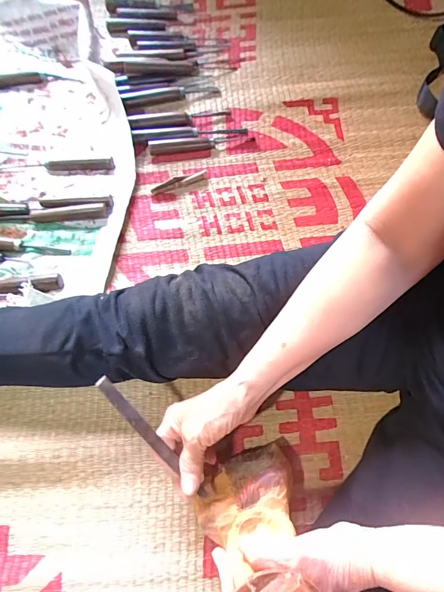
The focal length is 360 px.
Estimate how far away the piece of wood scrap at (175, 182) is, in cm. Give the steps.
Edges: (151, 189), (207, 174)
True size: about 9.1 cm
Apparent size = sqrt((207 - 151)^2 + (189 - 174)^2) = 58 px
Depth = focal length * true size / apparent size = 360 * 9.1 / 58 = 56.5 cm
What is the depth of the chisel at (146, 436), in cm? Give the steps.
Edges: (99, 380), (204, 496)
True size: about 16.2 cm
Apparent size = sqrt((204 - 99)^2 + (496 - 380)^2) = 156 px
Depth = focal length * true size / apparent size = 360 * 16.2 / 156 = 37.4 cm
